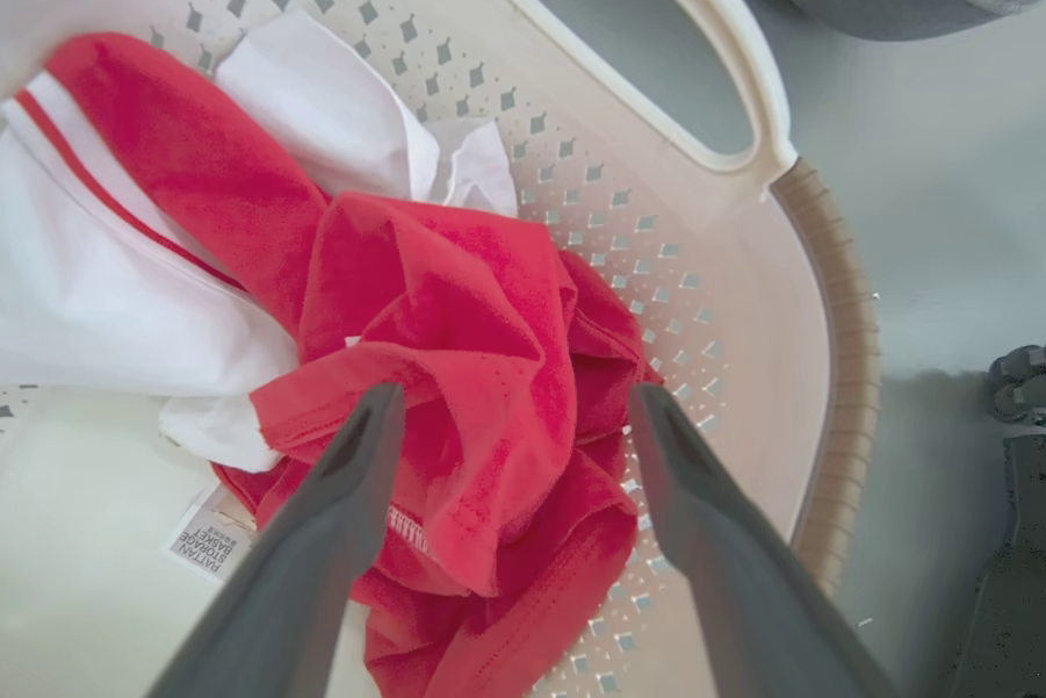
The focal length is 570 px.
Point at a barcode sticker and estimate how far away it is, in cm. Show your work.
Location: (211, 540)
Edges: (193, 568), (237, 501)
Span in the image = sqrt((237 - 193)^2 + (568 - 501)^2) = 80 px
Real span ≈ 2.9 cm
Distance from the camera = focal length * real span / span in the image = 570 * 2.9 / 80 = 20.7 cm
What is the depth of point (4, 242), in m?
0.150
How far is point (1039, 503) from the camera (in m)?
0.340
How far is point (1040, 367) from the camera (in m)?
0.350
